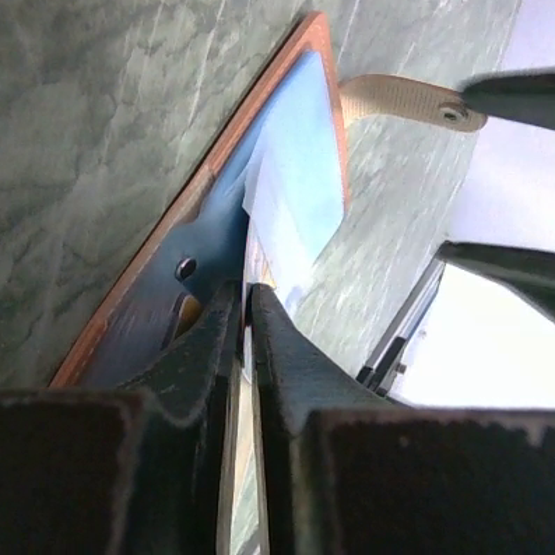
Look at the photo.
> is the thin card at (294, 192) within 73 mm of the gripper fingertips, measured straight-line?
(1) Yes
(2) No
(1) Yes
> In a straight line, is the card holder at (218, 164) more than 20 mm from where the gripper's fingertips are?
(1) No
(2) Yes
(2) Yes
